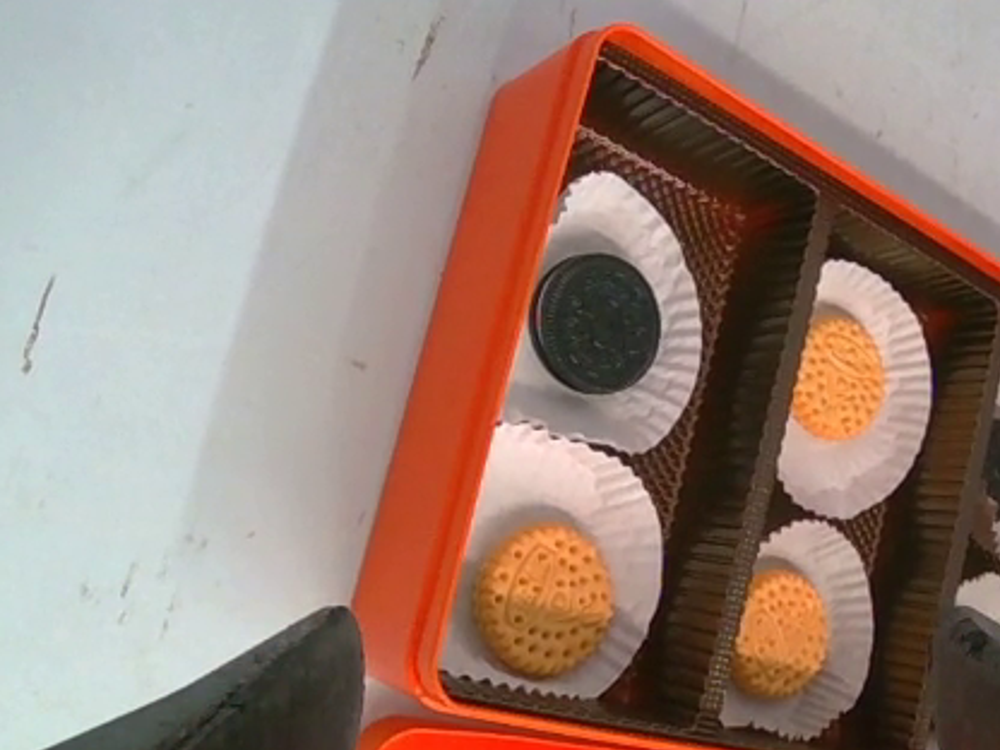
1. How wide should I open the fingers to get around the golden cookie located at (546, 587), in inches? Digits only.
1.8
